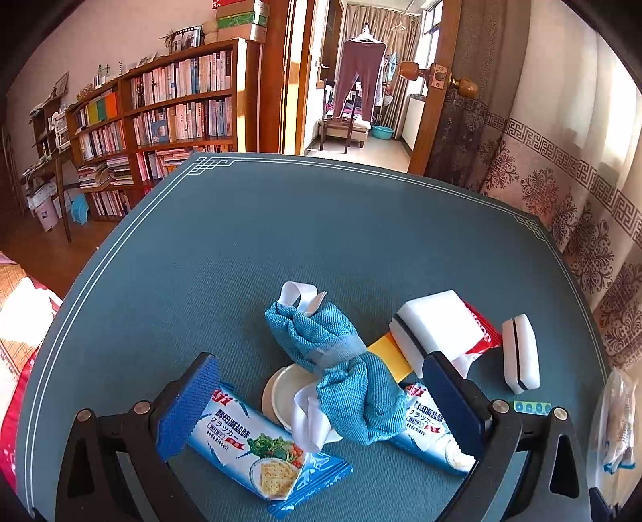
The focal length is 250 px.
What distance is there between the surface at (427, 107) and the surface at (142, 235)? around 57.0 cm
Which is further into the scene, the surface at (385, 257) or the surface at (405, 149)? the surface at (405, 149)
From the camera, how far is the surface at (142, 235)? around 25.4 cm
